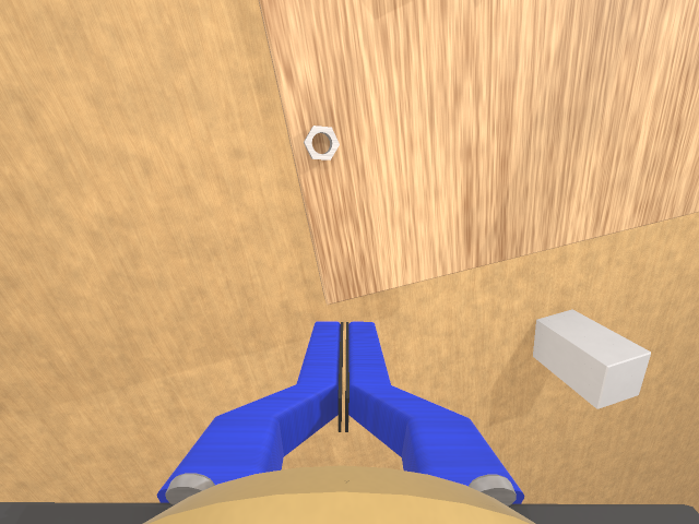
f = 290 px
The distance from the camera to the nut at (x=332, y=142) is 24.3 cm.
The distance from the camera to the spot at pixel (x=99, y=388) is 99.1 cm.
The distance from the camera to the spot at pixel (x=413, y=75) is 25.1 cm.
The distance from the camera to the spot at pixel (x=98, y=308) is 90.0 cm.
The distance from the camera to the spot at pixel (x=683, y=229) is 130.6 cm.
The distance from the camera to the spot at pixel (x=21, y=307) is 85.4 cm.
